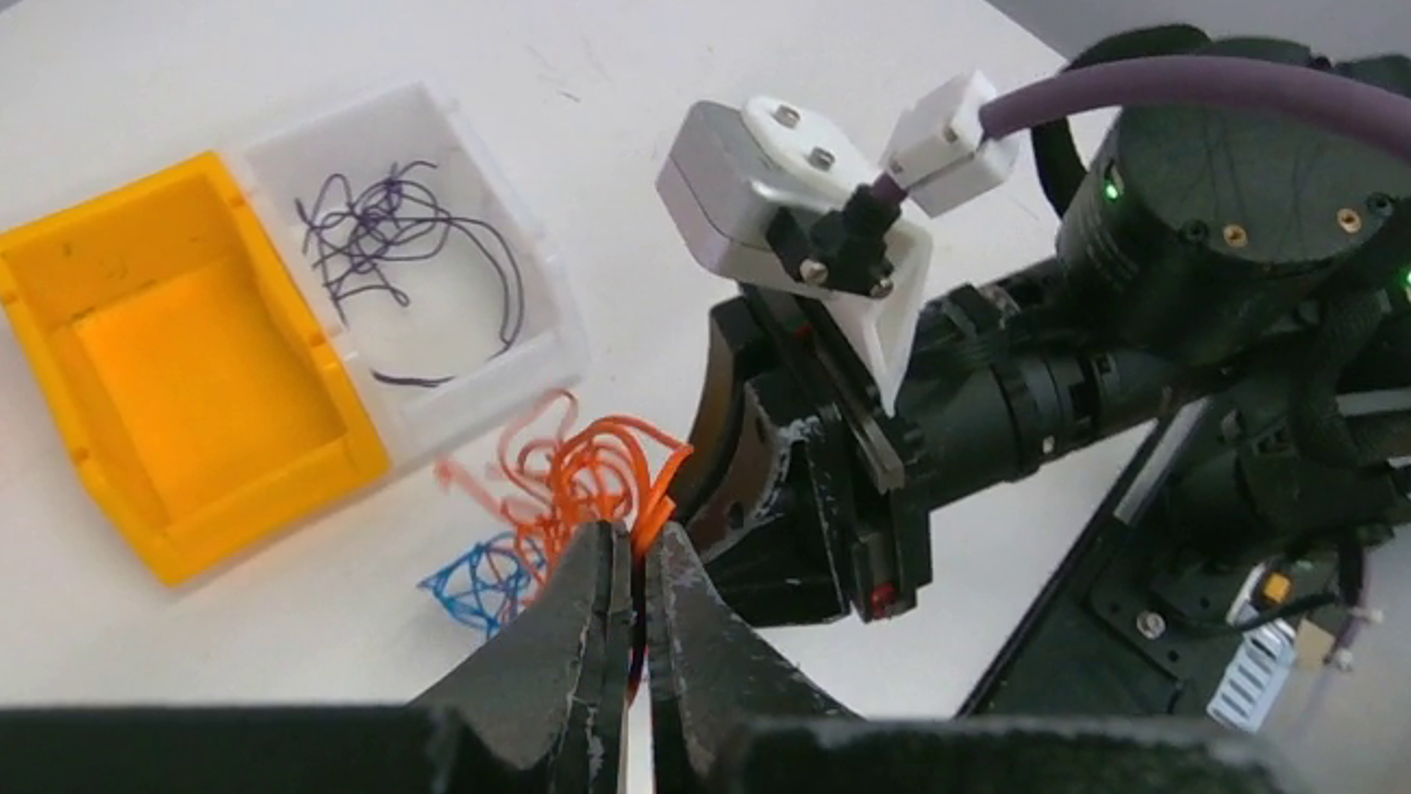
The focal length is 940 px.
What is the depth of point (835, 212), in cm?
20.4
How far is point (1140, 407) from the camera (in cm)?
25.4
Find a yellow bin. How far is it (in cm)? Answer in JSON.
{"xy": [214, 423], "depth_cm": 50.3}
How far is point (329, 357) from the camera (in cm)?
44.0
